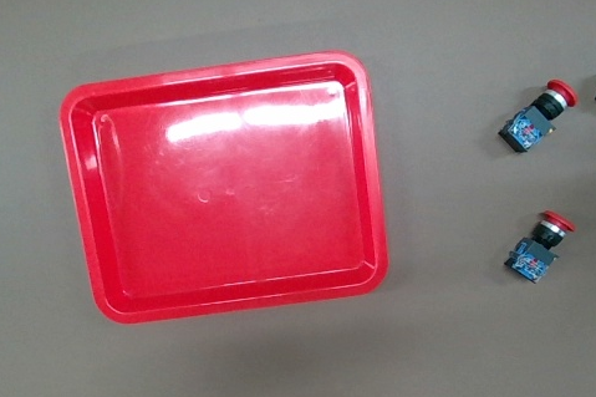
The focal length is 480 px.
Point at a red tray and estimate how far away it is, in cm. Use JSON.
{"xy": [227, 187], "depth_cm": 54.7}
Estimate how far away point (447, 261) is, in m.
0.563
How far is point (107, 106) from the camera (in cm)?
52.6
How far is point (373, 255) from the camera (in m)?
0.538
